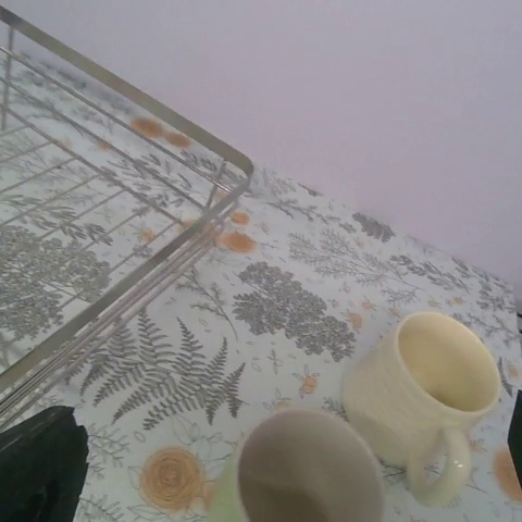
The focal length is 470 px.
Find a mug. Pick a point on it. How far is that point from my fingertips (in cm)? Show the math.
Where the fingertips would meet: at (307, 431), depth ≈ 9.5 cm
Mug: at (402, 407), depth ≈ 33.0 cm
Ahead = object depth - fingertip depth = 33.0 - 9.5 = 23.5 cm
Right of the fingertips ≈ 7.2 cm
Down from the fingertips ≈ 6.7 cm
Distance = √(ahead² + right² + down²) = √(23.5² + 7.2² + 6.7²) = 25.5 cm
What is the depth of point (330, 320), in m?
0.452
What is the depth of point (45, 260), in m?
0.384
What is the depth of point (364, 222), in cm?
58.5
